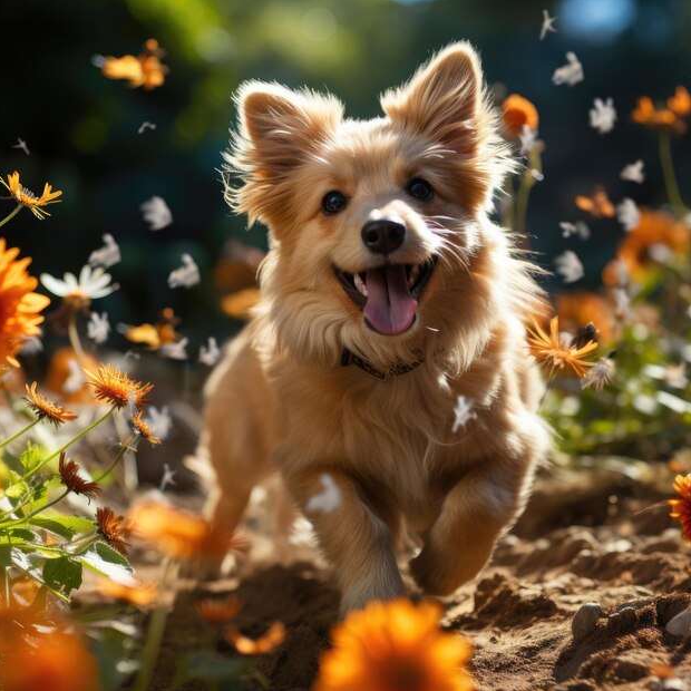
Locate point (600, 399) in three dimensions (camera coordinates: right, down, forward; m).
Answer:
(1.46, 0.31, 5.15)

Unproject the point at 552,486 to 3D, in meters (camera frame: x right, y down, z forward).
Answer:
(1.08, 0.73, 4.69)

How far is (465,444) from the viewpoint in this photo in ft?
10.7

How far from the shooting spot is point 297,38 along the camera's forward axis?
17.0 meters

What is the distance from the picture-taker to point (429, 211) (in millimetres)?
3460

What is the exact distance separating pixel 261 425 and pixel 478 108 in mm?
1866

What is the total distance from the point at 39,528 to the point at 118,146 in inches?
280

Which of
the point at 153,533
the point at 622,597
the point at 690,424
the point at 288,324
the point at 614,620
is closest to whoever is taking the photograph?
the point at 153,533

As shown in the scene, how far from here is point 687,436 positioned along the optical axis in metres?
4.69

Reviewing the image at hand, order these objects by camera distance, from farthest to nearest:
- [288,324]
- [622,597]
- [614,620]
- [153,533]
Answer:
[288,324] > [622,597] > [614,620] > [153,533]

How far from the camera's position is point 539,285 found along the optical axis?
388cm

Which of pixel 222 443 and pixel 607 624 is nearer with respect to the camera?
pixel 607 624

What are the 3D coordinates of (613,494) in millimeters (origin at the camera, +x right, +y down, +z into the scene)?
(1356, 753, 4558)

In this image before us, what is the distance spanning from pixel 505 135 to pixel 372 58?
44.9 feet

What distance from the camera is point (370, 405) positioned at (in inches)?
131

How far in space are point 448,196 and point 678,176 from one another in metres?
9.57

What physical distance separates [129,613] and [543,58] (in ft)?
46.2

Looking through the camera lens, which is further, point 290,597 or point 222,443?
point 222,443

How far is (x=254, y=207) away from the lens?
12.5 feet

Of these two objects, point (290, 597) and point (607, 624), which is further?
point (290, 597)

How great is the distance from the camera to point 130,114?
30.1 ft

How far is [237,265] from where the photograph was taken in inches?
316

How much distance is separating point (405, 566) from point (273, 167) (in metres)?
2.00
